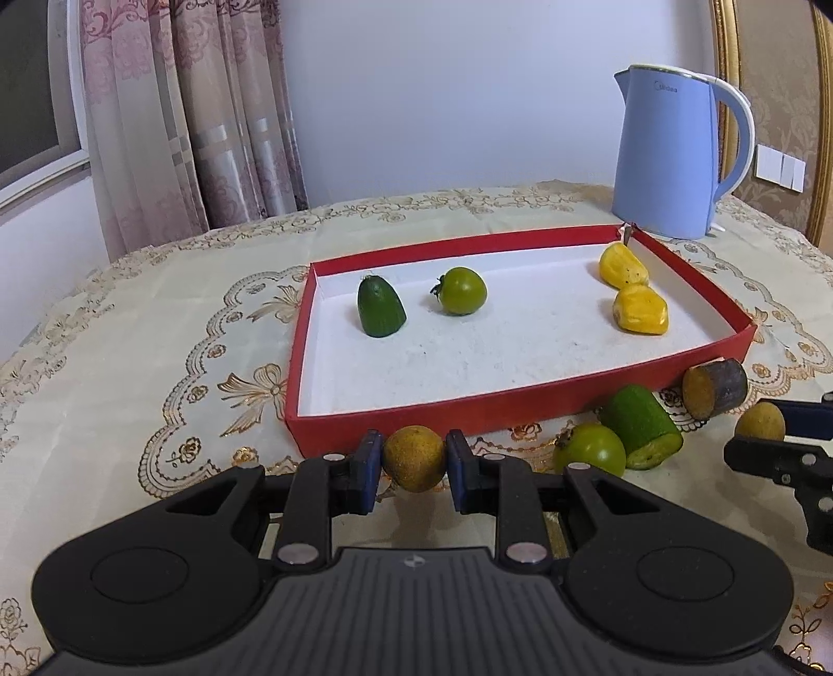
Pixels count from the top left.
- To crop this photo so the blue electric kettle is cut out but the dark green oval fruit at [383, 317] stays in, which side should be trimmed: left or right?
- right
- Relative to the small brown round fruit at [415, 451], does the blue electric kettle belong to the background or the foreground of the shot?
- the background
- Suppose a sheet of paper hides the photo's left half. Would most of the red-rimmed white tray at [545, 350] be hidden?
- no
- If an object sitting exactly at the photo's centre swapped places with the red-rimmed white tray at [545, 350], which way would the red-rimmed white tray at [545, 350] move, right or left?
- left
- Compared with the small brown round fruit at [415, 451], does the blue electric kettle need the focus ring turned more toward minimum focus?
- no
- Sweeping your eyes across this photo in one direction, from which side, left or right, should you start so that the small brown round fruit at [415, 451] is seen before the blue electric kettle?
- left
